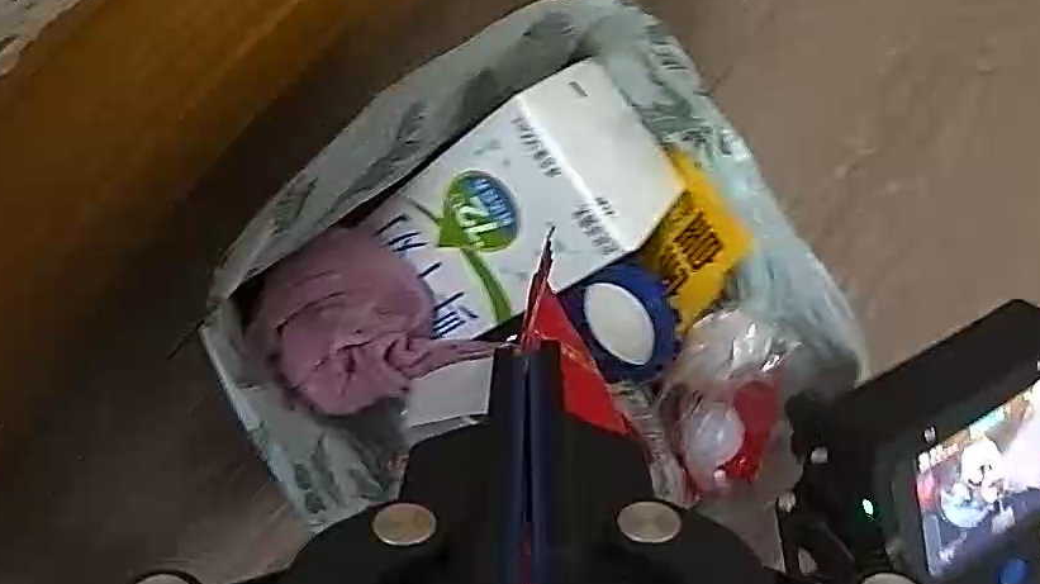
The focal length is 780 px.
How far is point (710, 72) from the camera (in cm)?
63.6
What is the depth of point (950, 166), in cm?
69.3
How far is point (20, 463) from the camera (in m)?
0.462
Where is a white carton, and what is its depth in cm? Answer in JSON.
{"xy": [569, 164], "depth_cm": 34.2}
